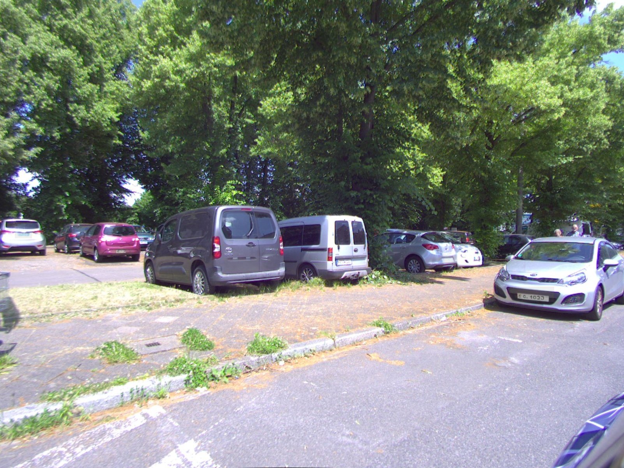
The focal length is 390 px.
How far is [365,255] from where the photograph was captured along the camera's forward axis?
970 cm

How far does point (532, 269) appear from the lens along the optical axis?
24.8ft

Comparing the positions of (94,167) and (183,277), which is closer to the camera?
(183,277)

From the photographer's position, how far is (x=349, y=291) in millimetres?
8391

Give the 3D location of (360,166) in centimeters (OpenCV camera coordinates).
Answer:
(131, -175, 1055)

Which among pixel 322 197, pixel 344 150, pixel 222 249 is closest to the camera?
pixel 222 249

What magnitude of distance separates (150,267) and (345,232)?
5060 millimetres

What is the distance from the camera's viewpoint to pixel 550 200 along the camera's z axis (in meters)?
23.5

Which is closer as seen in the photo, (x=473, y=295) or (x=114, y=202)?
(x=473, y=295)

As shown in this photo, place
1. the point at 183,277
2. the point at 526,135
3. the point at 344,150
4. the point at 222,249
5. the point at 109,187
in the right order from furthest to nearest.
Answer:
1. the point at 109,187
2. the point at 526,135
3. the point at 344,150
4. the point at 183,277
5. the point at 222,249

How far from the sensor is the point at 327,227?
29.7ft

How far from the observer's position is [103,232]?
14193 millimetres

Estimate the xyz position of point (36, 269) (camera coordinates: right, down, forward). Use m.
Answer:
(-8.56, 1.07, 11.52)

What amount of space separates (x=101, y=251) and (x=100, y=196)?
2482cm

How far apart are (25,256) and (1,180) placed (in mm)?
16957

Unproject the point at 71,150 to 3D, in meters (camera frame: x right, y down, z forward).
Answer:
(-16.81, -5.60, 26.06)

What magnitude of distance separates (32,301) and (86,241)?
10.1 metres

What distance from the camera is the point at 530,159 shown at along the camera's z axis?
17622mm

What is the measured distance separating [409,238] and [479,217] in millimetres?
6425

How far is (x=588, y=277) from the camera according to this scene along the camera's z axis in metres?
7.13

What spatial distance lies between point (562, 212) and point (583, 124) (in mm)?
8992

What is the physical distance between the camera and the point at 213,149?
68.7ft

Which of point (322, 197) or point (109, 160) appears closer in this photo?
point (322, 197)
